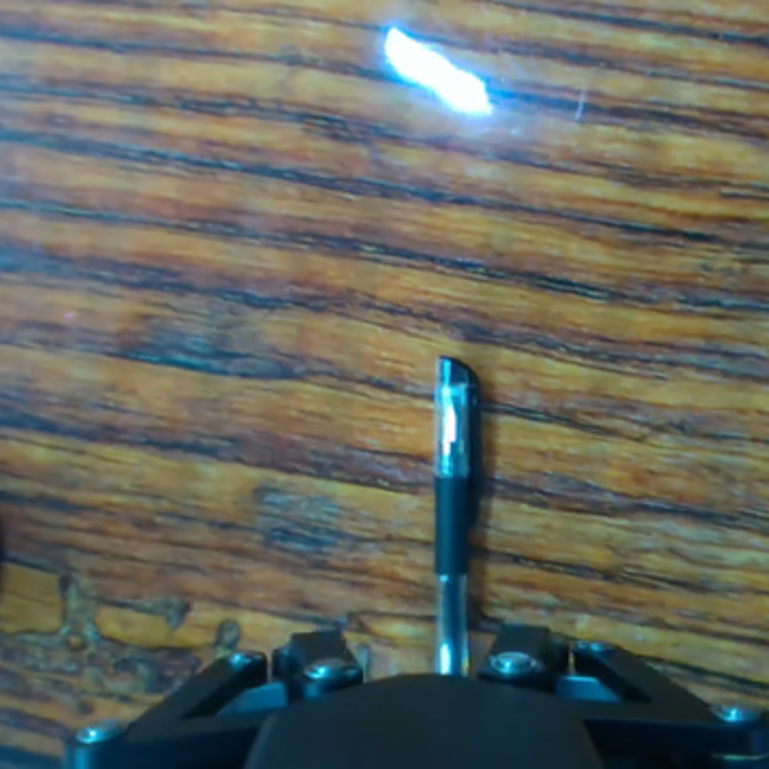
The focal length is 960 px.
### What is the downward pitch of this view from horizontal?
About 85 degrees

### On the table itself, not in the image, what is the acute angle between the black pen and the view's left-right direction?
About 90 degrees

